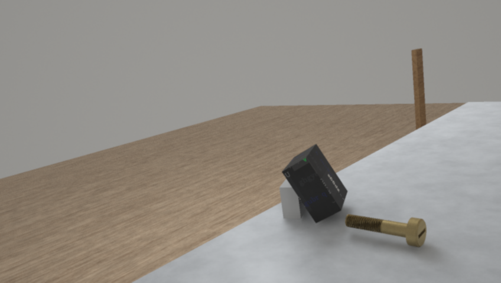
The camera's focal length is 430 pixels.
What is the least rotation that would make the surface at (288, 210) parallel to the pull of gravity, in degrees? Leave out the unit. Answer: 0
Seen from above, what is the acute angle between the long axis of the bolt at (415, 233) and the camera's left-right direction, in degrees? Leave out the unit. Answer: 41
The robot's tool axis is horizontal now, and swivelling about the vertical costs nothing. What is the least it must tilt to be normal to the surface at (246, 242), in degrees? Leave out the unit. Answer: 90
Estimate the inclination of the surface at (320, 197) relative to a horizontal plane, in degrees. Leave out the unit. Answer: 90
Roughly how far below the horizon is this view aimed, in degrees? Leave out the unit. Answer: 12
